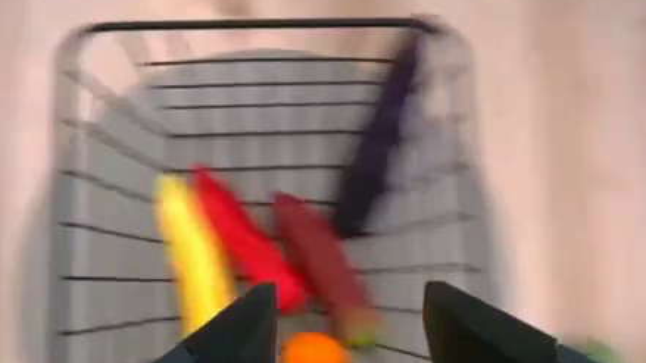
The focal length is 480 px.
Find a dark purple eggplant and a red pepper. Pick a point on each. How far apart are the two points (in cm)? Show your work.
Dark purple eggplant: pixel (361, 184), depth ≈ 31.6 cm
Red pepper: pixel (253, 252), depth ≈ 33.2 cm
Gap in the image plane ≈ 8.6 cm
Depth gap = 33.2 − 31.6 = 1.6 cm
Total distance = √(gap in the image plane² + depth gap²) = √(8.6² + 1.6²) = 8.7 cm
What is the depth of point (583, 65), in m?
0.407
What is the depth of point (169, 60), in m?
0.387
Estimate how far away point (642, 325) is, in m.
0.378
